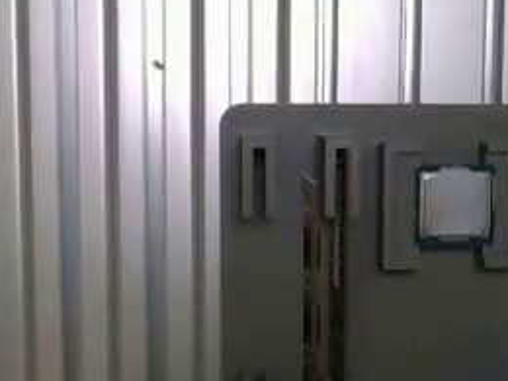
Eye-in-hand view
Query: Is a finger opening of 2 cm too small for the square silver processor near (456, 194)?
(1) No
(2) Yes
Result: (2) Yes
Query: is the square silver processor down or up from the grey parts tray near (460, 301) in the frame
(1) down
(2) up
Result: (2) up
